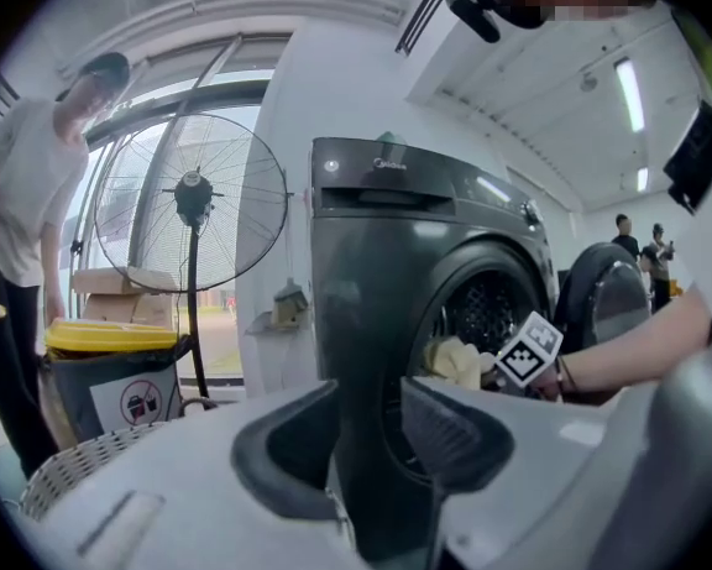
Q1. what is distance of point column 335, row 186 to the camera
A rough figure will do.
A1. 0.21 m.

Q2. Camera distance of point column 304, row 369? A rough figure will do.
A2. 0.69 m.

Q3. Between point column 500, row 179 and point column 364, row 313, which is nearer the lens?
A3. Point column 364, row 313.

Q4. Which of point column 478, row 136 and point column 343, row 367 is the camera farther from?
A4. Point column 478, row 136.

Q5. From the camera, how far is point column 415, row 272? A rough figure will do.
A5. 0.23 m.

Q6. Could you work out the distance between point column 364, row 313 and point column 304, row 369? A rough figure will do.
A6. 0.61 m.

